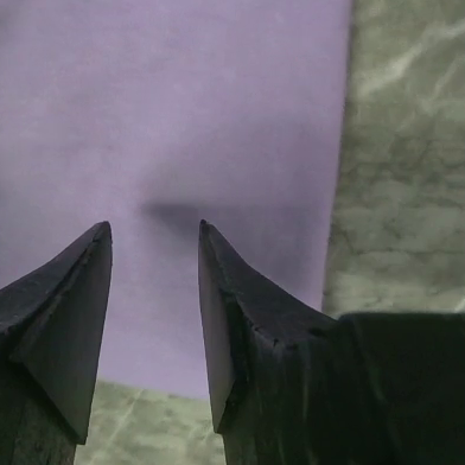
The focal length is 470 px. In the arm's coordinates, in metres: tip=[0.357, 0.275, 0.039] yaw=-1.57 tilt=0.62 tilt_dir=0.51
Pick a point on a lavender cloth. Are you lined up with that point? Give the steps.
Lavender cloth: pixel (125, 61)
Where the gripper would land, going straight down: (179, 205)
Offset right in the image ≈ -0.020 m
Offset up in the image ≈ 0.051 m
Image right, in the arm's axes = (cos(yaw), sin(yaw)) = (cos(-1.57), sin(-1.57)) = (0.001, -1.000)
Image up, in the arm's axes = (-sin(yaw), cos(yaw)) = (1.000, 0.001)
Move = offset right × image right + offset up × image up = -0.020 × (0.001, -1.000) + 0.051 × (1.000, 0.001) = (0.051, 0.020) m
Goal = tip + move = (0.357, 0.275) + (0.051, 0.020) = (0.408, 0.295) m
Distance to move = √(0.051² + 0.020²) = 0.055 m
Lined up (within 0.02 m)? 0.055 ≥ 0.02, so no
